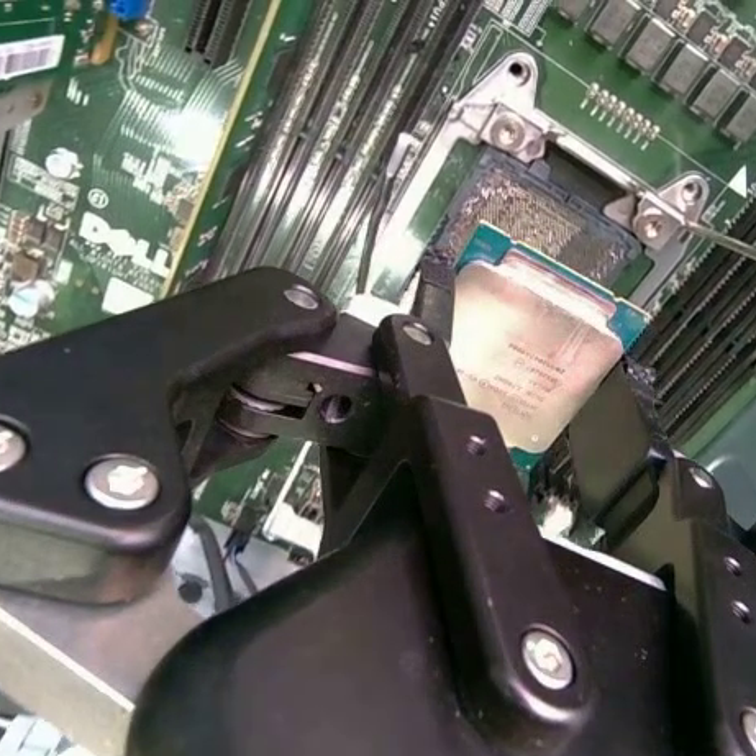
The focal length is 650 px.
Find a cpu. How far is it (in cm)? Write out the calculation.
Location: (530, 376)
Edge pixels: (454, 281), (591, 394)
Span in the image = √((591 - 454)² + (394 - 281)²) = 178 px
Physical span ≈ 4.2 cm
Distance from the camera = focal length × physical span / span in the image = 650 × 4.2 / 178 = 15.3 cm
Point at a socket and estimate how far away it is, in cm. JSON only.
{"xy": [527, 205], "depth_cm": 17.6}
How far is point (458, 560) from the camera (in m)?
0.069
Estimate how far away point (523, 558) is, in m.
0.072
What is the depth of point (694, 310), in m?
0.192
